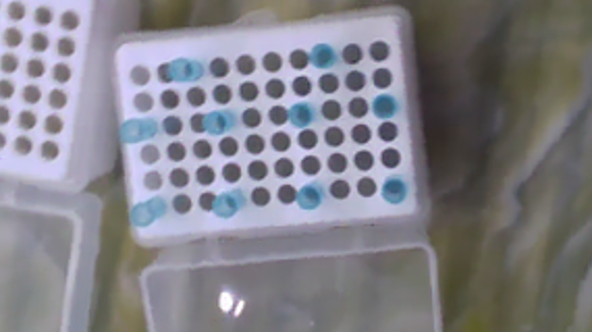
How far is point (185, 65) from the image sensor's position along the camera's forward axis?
36.0 centimetres

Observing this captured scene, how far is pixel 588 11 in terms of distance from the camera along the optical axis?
402 millimetres

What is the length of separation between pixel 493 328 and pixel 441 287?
30mm

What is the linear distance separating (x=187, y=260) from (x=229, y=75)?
103mm

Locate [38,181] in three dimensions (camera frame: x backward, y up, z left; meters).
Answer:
(-0.379, -0.006, 0.102)

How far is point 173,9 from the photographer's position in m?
0.420

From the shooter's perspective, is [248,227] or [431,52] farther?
[431,52]

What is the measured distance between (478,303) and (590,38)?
12.8 centimetres

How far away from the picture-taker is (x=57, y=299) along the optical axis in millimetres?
439

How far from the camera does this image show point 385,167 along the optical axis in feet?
1.180

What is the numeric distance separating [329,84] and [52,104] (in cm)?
10.9

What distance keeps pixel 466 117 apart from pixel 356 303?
0.098 m

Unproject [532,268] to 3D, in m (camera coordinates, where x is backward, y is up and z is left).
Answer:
(-0.416, -0.046, -0.106)

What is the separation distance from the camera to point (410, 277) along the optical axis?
0.421 metres

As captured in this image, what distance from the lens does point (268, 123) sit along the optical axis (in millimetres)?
362

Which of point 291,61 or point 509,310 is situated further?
point 509,310

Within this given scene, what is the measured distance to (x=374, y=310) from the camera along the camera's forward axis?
0.424m

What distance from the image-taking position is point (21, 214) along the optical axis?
43.6cm

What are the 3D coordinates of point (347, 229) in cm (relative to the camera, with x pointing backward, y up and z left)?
(-38.0, -2.6, -2.1)

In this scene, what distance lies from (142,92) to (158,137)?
0.74 inches

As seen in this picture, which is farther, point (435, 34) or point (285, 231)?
point (435, 34)
